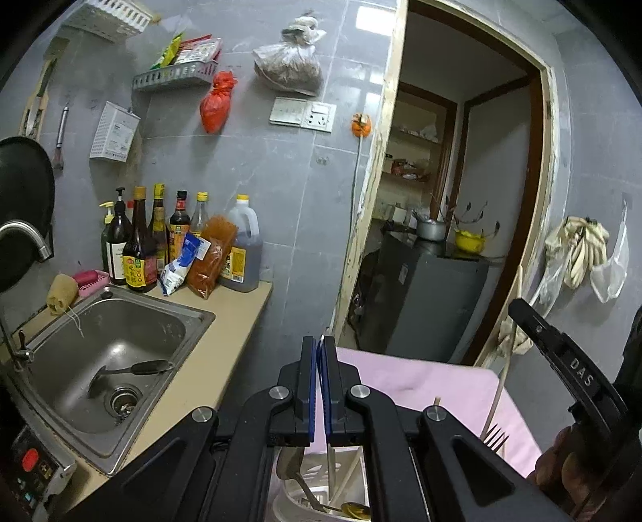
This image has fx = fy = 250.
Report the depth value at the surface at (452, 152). 160.5 cm from the camera.
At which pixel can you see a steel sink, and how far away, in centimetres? (120, 349), 48.0 cm
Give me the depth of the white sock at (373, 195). I don't see any white sock in this image.
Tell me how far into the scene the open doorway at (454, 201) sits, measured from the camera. Roughly 164.6 cm from the viewpoint.
